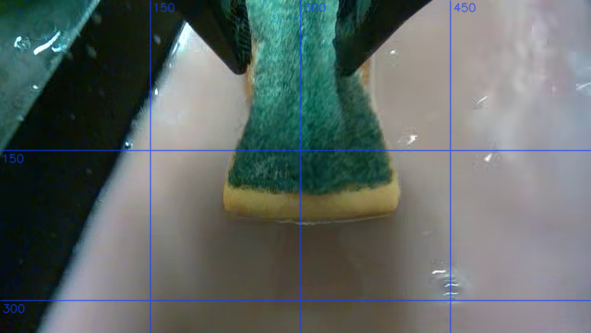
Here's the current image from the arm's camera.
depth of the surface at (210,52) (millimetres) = 135
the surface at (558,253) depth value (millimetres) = 90
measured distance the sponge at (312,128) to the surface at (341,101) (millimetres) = 13
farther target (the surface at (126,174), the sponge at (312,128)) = surface at (126,174)
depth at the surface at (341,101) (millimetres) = 91
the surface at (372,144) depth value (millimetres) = 90
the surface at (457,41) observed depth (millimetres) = 124
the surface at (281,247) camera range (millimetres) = 99
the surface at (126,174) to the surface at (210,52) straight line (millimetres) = 64
